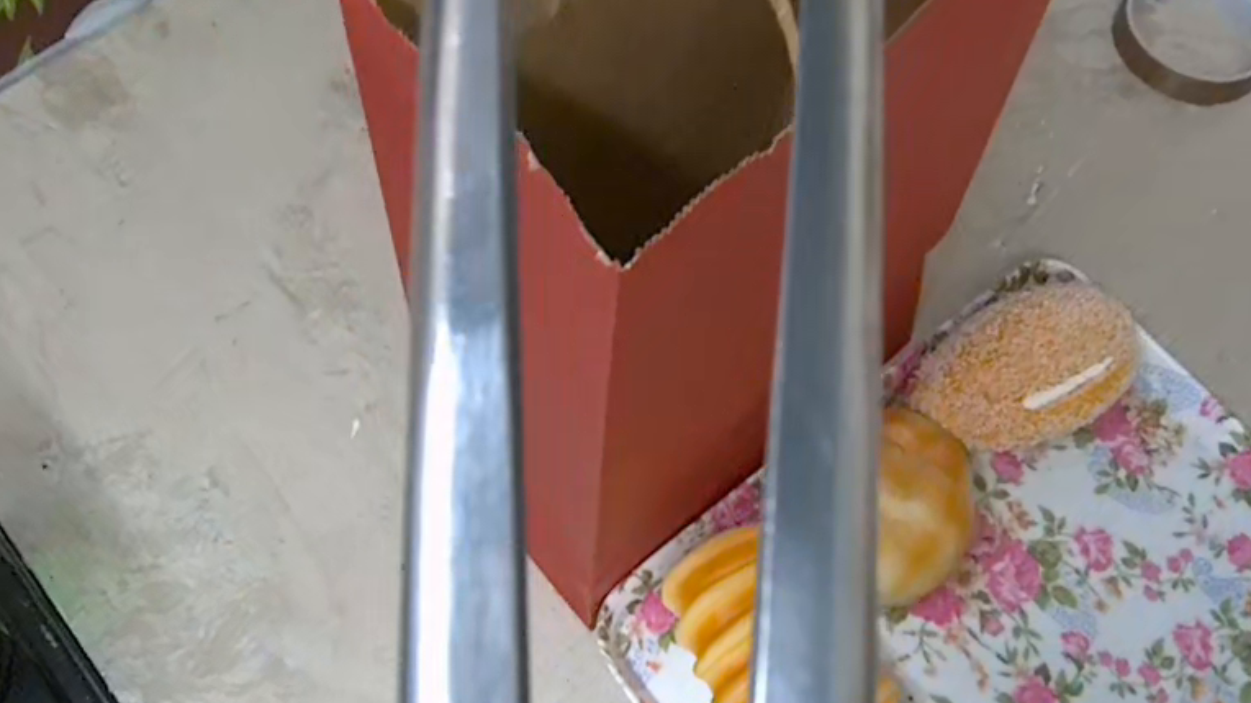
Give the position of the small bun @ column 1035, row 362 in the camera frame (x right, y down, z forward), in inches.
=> [7.2, 0.0, 18.9]
